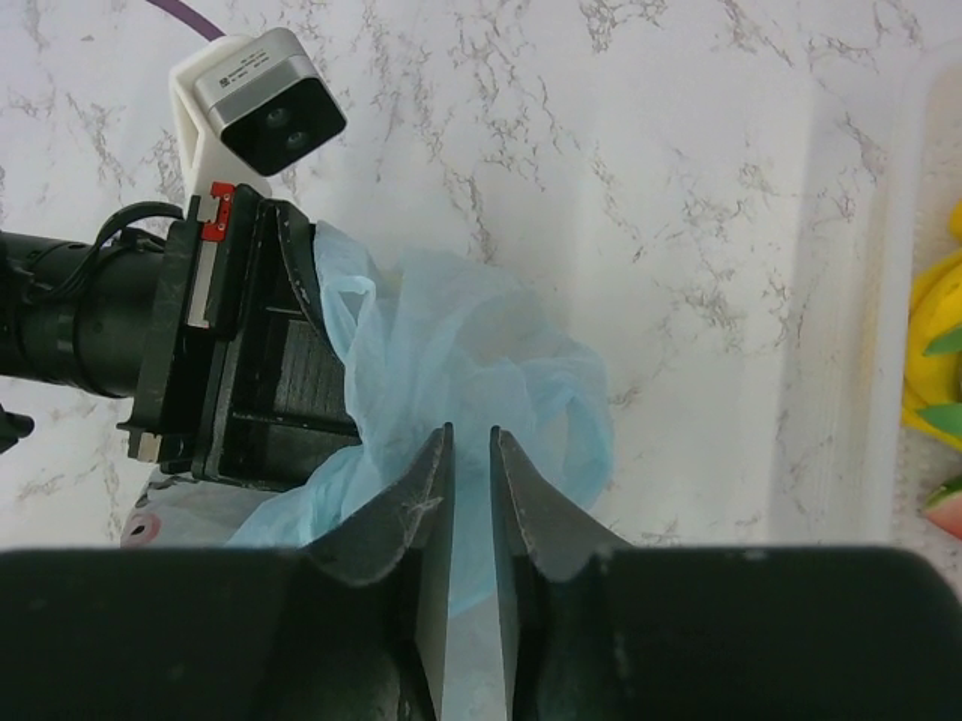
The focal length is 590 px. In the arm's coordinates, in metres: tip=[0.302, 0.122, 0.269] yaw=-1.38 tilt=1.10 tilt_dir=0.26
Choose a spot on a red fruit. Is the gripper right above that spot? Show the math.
Red fruit: pixel (943, 506)
Going straight down, the gripper lands at: (523, 478)
Offset right in the picture ≈ 0.248 m
Offset up in the picture ≈ -0.022 m
Picture right, in the arm's axes = (cos(yaw), sin(yaw)) = (cos(-1.38), sin(-1.38)) = (0.190, -0.982)
Picture up, in the arm's axes = (-sin(yaw), cos(yaw)) = (0.982, 0.190)
Move = offset right × picture right + offset up × picture up = 0.248 × (0.190, -0.982) + (-0.022) × (0.982, 0.190) = (0.026, -0.248) m
New position = tip + move = (0.302, 0.122) + (0.026, -0.248) = (0.328, -0.126) m
Length of the move = √(0.026² + (-0.248)²) = 0.249 m
Lined up (within 0.02 m)? 0.249 ≥ 0.02, so no
